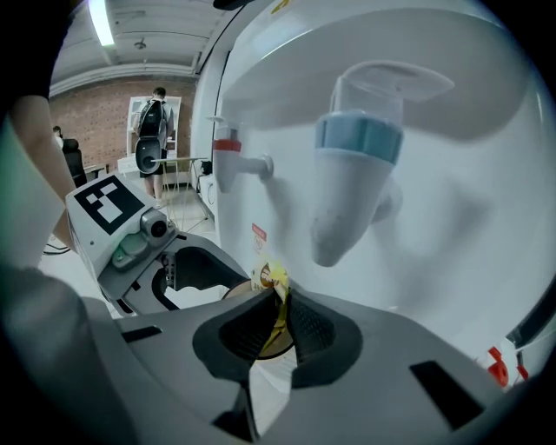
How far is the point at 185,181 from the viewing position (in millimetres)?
2817

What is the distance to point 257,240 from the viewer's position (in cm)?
18.1

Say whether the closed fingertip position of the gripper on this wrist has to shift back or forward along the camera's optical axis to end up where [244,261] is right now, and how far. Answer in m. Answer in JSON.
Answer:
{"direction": "forward", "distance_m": 0.117}

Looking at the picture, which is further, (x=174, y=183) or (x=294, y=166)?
(x=174, y=183)

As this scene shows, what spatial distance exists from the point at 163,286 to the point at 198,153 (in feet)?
8.675

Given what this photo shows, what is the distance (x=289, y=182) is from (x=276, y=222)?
4.6 centimetres

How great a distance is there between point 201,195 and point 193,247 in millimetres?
2082

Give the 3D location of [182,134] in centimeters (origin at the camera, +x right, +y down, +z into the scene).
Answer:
(-232.5, -210.4, 231.6)

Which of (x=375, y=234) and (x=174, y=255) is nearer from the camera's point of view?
(x=375, y=234)

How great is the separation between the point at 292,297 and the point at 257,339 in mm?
42

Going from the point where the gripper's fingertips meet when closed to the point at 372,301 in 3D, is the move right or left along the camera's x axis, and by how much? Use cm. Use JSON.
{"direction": "right", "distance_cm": 7.3}

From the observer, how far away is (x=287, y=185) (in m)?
0.123

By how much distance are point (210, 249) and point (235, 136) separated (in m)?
0.135

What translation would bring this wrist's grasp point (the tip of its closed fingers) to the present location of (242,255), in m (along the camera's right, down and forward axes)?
(-0.059, 0.004, 0.118)

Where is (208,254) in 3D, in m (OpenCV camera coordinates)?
(-0.090, 0.039, 0.152)

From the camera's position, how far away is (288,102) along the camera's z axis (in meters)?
0.099

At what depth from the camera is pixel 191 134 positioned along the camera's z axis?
2287mm

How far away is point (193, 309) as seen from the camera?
61mm

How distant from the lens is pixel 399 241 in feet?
0.199

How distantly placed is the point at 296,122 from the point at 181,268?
21.4cm

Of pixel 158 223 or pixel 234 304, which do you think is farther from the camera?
pixel 158 223

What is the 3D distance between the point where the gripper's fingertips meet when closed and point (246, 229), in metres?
0.113

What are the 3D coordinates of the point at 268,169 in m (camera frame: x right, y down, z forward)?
(-0.013, -0.058, 0.138)

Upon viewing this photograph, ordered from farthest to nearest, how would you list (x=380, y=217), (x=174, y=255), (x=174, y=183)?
(x=174, y=183) > (x=174, y=255) > (x=380, y=217)

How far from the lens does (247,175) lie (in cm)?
17.0

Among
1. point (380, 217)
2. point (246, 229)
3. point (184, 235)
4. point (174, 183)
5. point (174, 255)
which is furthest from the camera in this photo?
point (174, 183)

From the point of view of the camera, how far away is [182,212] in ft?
5.359
